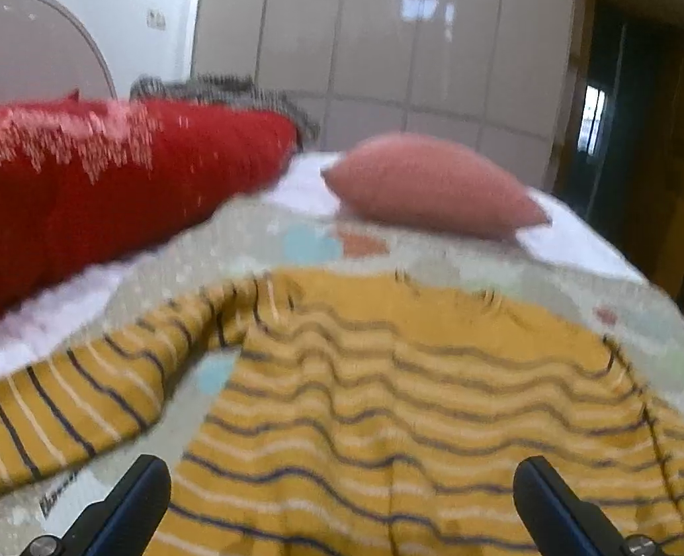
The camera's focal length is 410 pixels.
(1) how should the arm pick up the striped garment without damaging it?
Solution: Pinch a fold gently, lift slowly
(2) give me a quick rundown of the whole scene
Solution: A striped long-sleeved top is spread out on a bed with a patterned cover. Behind it are a pink cushion and a large red plush item, with a dark grey cloth further back. Pale panels line the back of the room, and there's a dark area on the right.
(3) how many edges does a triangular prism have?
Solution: 9 edges
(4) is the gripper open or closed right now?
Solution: The gripper is open, with its two fingers well apart.
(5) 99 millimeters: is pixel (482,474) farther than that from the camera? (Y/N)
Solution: Y
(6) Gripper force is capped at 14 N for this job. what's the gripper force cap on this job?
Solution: 14 N
